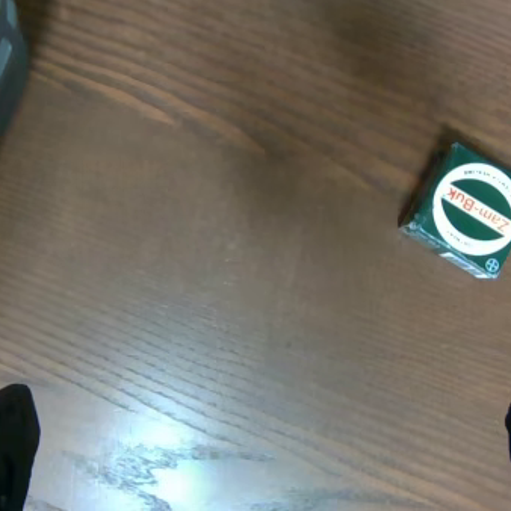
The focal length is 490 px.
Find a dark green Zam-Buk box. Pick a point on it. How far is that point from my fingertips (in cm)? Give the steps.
Where the fingertips would meet: at (262, 413), depth ≈ 9.5 cm
Dark green Zam-Buk box: at (478, 201), depth ≈ 29.8 cm
Ahead = object depth - fingertip depth = 29.8 - 9.5 = 20.3 cm
Right of the fingertips ≈ 12.9 cm
Down from the fingertips ≈ -5.7 cm
Distance = sqrt(ahead^2 + right^2 + down^2) = sqrt(20.3^2 + 12.9^2 + (-5.7)^2) = 24.7 cm
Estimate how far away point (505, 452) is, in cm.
31.2
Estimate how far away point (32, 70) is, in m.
0.320
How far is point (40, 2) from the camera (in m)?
0.324
